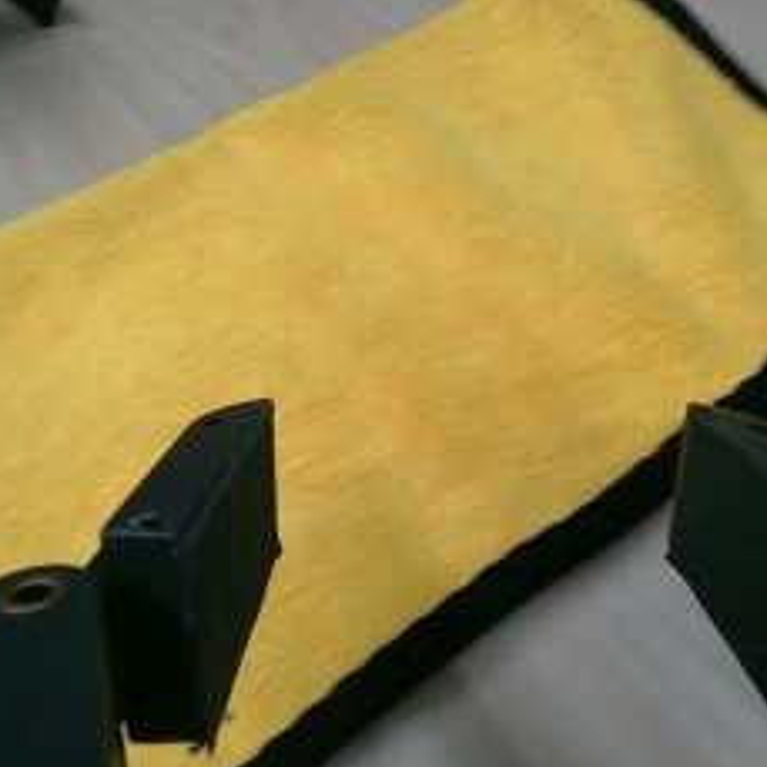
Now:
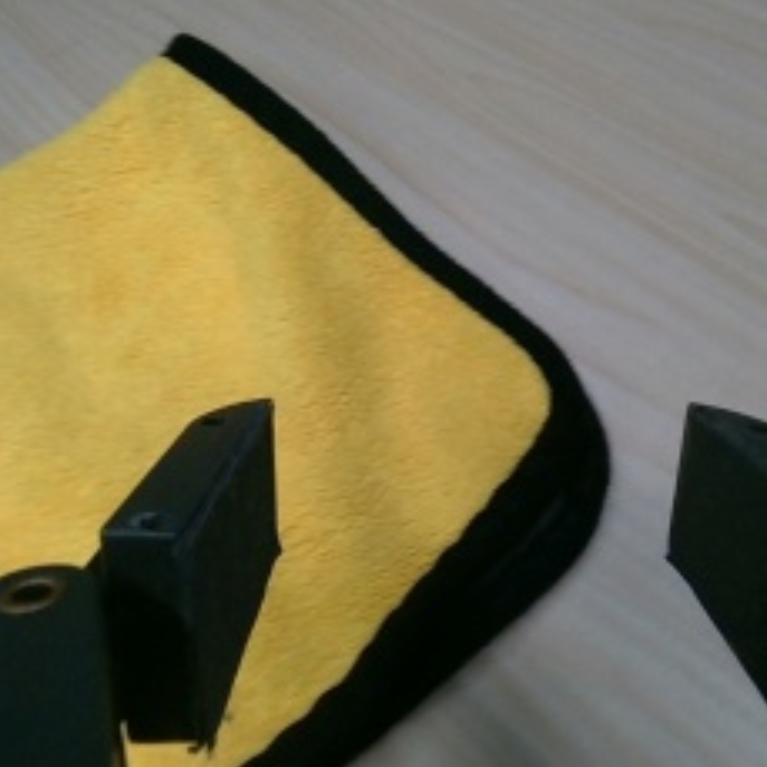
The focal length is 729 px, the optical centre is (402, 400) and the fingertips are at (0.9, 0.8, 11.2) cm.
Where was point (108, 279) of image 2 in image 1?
[499, 117]
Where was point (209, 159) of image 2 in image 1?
[582, 25]
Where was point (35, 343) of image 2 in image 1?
[457, 153]
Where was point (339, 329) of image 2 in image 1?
[708, 149]
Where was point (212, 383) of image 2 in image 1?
[605, 185]
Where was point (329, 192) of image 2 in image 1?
[692, 48]
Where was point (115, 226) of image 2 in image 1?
[496, 80]
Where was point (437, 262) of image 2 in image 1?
out of view
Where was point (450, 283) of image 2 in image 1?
out of view
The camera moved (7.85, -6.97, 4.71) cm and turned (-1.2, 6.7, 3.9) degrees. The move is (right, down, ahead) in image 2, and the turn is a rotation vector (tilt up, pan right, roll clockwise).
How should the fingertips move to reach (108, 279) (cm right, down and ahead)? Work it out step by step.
Match in image 1: (499, 117)
Lens distortion: small
Corrected for the turn = (499, 117) rotated by (1.2, -6.7, -3.9) degrees = (394, 98)
Shift in x = 394 - 108 = 286 px
Pixels from centre = 394 - 402 = -8 px
Depth = (focal length · move right - pixels from centre · move ahead) / shift = (729 · 7.85 - (-8) · 4.71) / 286 = (5722.65 - (-37.68)) / 286 = 5760.33 / 286 = 20.1 cm
Right of the camera = (x - centre x) · depth / focal length = (108 - 402) · 20.1 / 729 = -8.1 cm
Down from the camera = (y - centre y) · depth / focal length = (279 - 400) · 20.1 / 729 = -3.3 cm
From the fingertips = (right, down, depth) - fingertips = (-8.1, -3.3, 20.1) - (0.9, 0.8, 11.2) = (-9.0, -4.1, 8.9) cm
Between the fingers? no
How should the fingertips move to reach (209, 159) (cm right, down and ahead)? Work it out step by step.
Match in image 1: (582, 25)
Lens distortion: small
Corrected for the turn = (582, 25) rotated by (1.2, -6.7, -3.9) degrees = (469, 5)
Shift in x = 469 - 209 = 260 px
Pixels from centre = 469 - 402 = 67 px
Depth = (focal length · move right - pixels from centre · move ahead) / shift = (729 · 7.85 - 67 · 4.71) / 260 = (5722.65 - 315.57) / 260 = 5407.08 / 260 = 20.8 cm
Right of the camera = (x - centre x) · depth / focal length = (209 - 402) · 20.8 / 729 = -5.5 cm
Down from the camera = (y - centre y) · depth / focal length = (159 - 400) · 20.8 / 729 = -6.9 cm
From the fingertips = (right, down, depth) - fingertips = (-5.5, -6.9, 20.8) - (0.9, 0.8, 11.2) = (-6.4, -7.7, 9.6) cm
Between the fingers? no
